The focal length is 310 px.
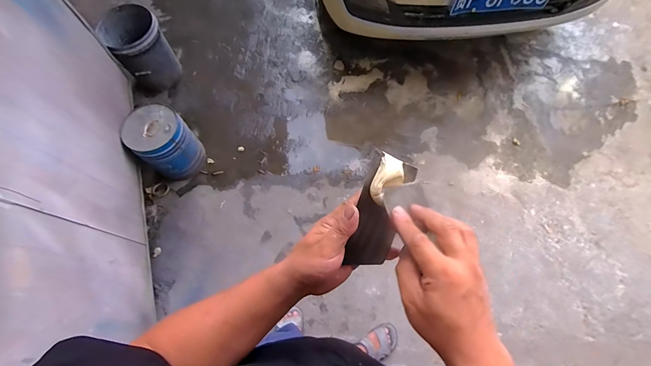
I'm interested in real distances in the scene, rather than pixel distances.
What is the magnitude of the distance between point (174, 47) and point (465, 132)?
6.708 feet

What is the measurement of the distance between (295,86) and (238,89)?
38.3cm

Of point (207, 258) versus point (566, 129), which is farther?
point (566, 129)

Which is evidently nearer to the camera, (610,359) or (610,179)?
(610,359)

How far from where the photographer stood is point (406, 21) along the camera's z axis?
60.28 inches

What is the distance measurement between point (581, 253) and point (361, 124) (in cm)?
133.1

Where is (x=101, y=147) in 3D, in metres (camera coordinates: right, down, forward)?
(-0.972, -0.155, 1.332)

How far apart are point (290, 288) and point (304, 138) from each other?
1521mm

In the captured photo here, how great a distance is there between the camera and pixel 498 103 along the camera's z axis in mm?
1954

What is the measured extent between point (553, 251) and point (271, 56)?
2047 millimetres

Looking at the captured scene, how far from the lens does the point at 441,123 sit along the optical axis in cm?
188.4

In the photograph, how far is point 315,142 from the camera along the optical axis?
179.5 cm

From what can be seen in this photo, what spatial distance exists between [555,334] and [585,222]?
24.91 inches

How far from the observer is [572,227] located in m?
1.61

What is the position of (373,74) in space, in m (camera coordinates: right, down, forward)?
(0.321, -0.723, 2.046)

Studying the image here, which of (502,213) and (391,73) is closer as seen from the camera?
(502,213)

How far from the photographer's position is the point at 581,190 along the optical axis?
172.6 centimetres

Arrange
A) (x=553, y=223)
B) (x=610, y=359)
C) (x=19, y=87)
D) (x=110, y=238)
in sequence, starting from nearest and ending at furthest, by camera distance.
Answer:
(x=19, y=87) < (x=110, y=238) < (x=610, y=359) < (x=553, y=223)

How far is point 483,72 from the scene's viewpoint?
2.01 meters

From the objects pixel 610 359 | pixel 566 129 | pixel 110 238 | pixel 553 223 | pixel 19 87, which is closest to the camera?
pixel 19 87

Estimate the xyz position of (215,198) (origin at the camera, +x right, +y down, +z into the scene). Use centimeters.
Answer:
(-60.4, 8.6, 169.0)

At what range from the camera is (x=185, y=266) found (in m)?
1.54

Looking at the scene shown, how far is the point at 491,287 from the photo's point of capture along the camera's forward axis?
4.658 ft
